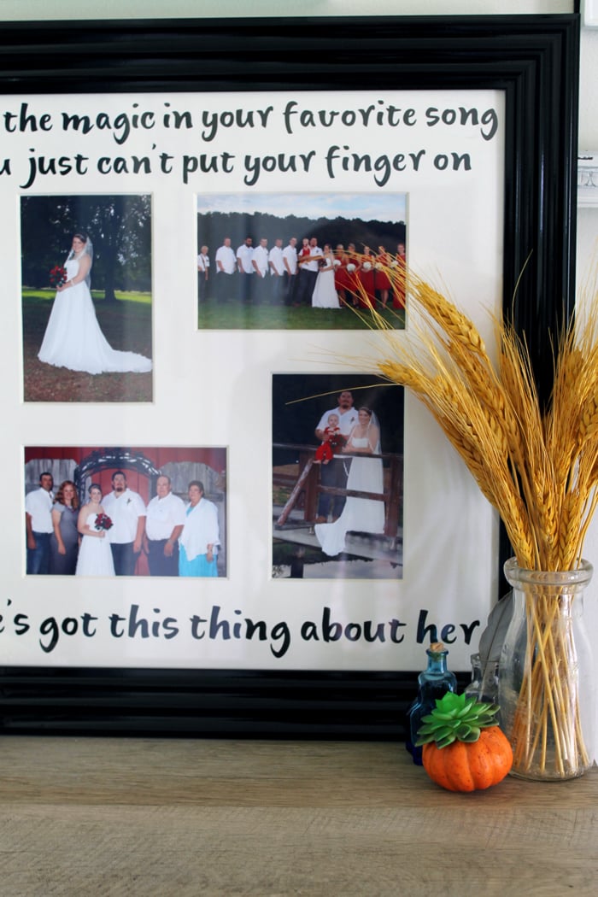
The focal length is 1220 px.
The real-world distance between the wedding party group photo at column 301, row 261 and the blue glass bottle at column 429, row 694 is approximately 31.6 centimeters.
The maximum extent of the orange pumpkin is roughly 5.7 centimeters.
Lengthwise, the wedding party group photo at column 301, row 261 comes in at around 14.8 centimeters.
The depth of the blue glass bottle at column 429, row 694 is 83.2 centimeters.
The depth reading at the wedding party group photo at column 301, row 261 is 86.7 centimeters.
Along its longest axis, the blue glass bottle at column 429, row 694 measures 8.2 centimeters.
